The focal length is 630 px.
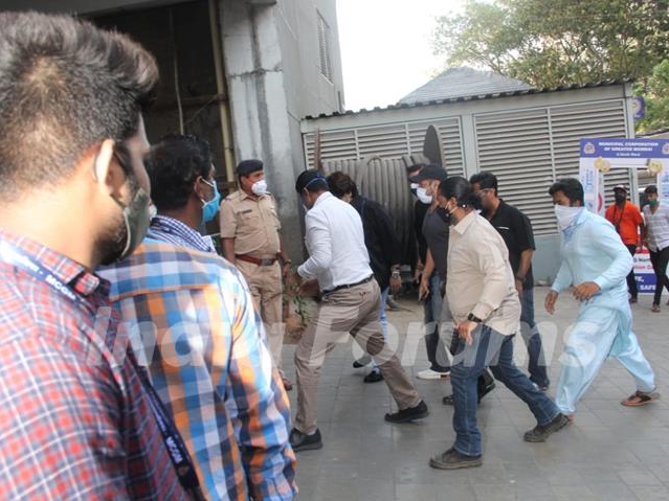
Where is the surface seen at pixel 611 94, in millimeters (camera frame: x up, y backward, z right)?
(2575, -10358, 4580)

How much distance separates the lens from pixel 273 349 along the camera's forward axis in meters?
5.45

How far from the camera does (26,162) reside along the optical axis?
3.35 ft

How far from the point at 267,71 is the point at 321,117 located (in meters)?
2.22

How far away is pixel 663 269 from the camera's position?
351 inches

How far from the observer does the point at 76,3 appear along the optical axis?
7.99 m

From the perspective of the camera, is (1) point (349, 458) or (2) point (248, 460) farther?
(1) point (349, 458)

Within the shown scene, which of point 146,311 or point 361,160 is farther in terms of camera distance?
point 361,160

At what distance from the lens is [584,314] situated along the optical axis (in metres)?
4.66

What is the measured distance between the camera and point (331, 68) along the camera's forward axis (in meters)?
15.6

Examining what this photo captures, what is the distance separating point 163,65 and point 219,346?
7.84 meters

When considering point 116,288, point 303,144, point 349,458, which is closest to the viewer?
point 116,288

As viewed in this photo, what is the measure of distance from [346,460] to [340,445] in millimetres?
269

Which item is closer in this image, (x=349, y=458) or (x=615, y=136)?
(x=349, y=458)

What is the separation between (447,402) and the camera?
5.10 metres

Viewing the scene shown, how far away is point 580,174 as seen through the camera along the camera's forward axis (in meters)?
9.41

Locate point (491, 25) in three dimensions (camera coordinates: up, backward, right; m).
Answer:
(9.73, -27.20, 6.79)

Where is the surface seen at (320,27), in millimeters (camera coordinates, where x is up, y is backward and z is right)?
(5056, -14310, -307)

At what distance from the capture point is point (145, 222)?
1220 millimetres

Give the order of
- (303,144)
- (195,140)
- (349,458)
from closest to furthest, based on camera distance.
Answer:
(195,140) → (349,458) → (303,144)

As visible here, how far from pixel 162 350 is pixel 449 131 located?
9.58 metres

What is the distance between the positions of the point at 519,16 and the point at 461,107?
51.9 feet

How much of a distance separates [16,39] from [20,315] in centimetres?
49
